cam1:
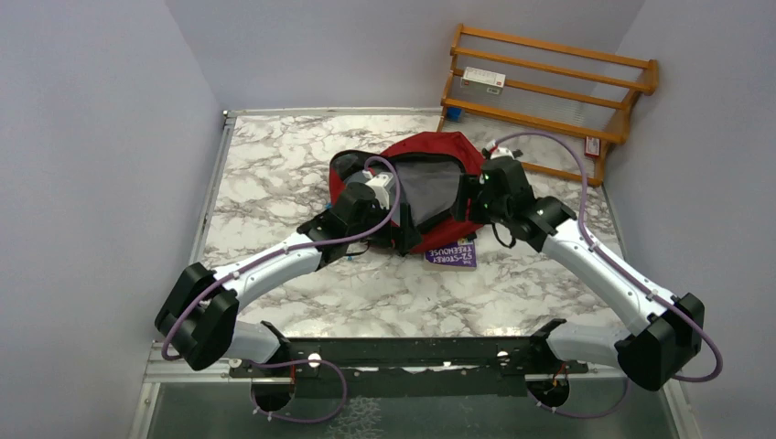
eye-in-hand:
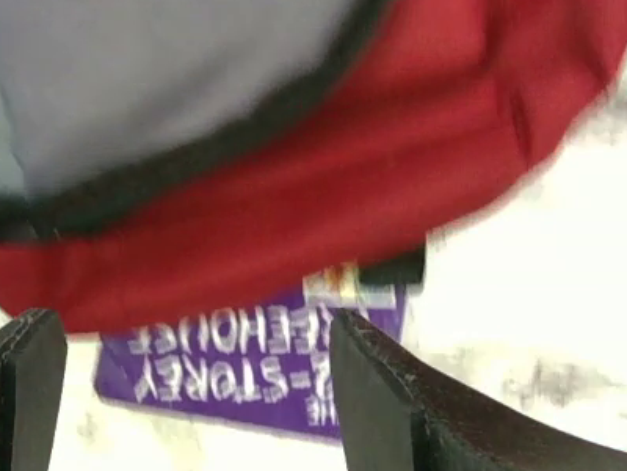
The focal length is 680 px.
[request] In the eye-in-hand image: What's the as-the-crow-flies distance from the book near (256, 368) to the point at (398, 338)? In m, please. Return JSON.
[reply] {"estimate_m": 0.064}
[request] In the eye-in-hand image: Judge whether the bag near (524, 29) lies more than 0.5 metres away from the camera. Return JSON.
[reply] {"estimate": false}
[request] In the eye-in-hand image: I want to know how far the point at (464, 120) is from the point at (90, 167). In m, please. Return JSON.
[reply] {"estimate_m": 0.140}
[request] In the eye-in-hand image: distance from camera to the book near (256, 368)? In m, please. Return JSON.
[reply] {"estimate_m": 0.301}
